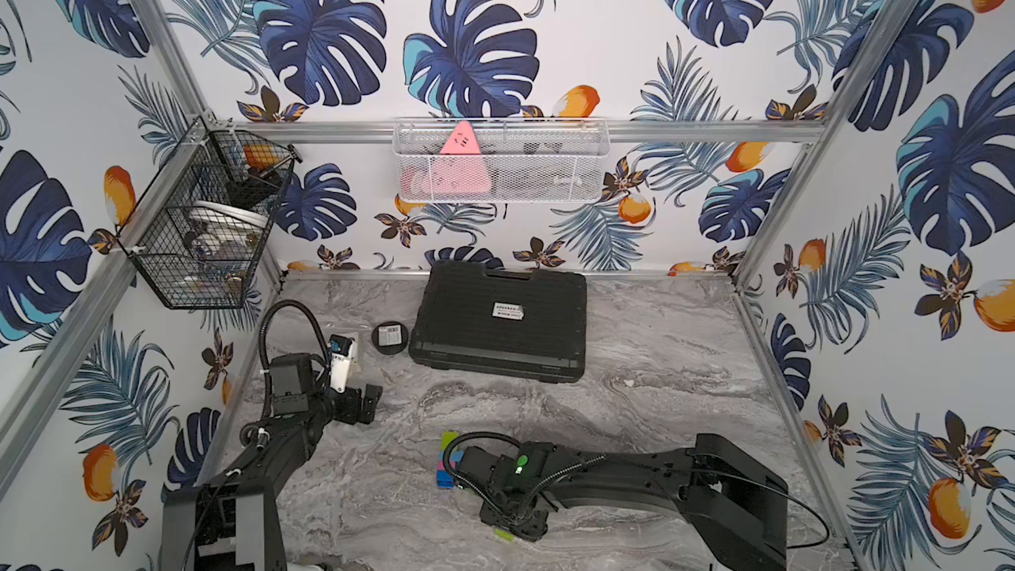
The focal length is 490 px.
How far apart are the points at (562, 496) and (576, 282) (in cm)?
65.4
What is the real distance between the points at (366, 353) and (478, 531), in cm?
45.8
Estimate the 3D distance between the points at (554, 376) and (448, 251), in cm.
44.2
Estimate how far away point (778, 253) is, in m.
1.134
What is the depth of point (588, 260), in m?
1.267
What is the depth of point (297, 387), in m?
0.714
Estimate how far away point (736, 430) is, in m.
0.975
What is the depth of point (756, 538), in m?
0.459
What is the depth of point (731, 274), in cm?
127.0
